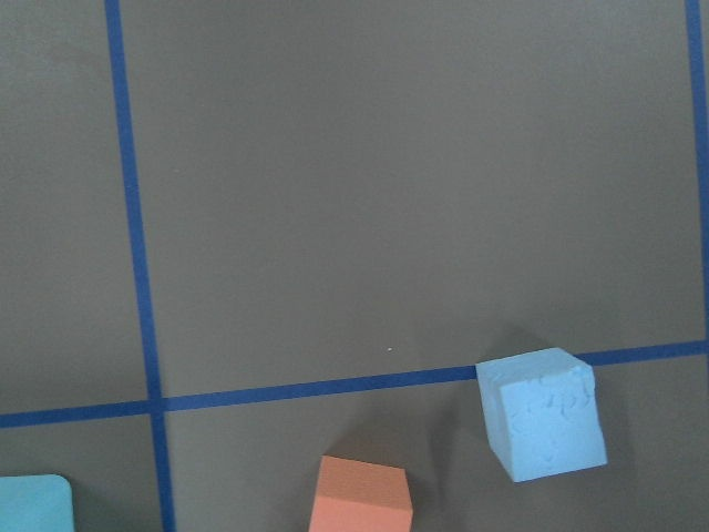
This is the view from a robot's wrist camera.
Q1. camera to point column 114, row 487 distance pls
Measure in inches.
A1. 14.4 inches

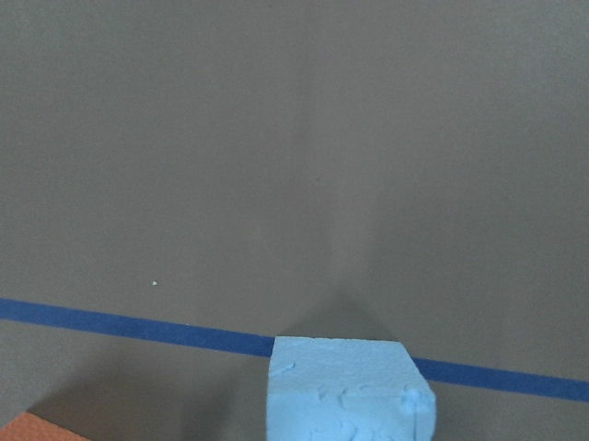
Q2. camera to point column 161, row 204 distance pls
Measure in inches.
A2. 7.8 inches

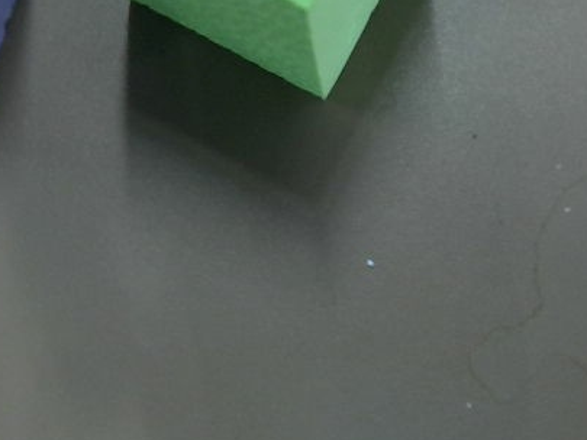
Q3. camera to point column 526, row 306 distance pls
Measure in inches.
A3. 6.5 inches

